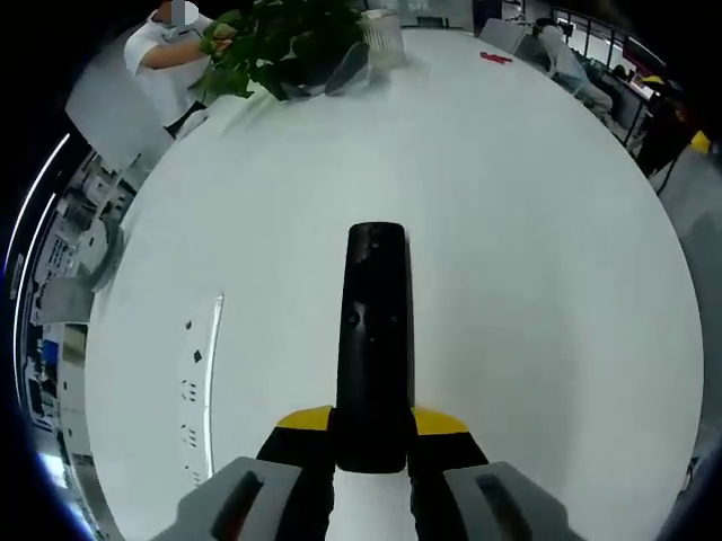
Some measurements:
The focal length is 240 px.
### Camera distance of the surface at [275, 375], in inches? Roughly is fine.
6 in.

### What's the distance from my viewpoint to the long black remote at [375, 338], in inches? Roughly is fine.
5 in.

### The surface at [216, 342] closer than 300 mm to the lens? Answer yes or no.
Yes.

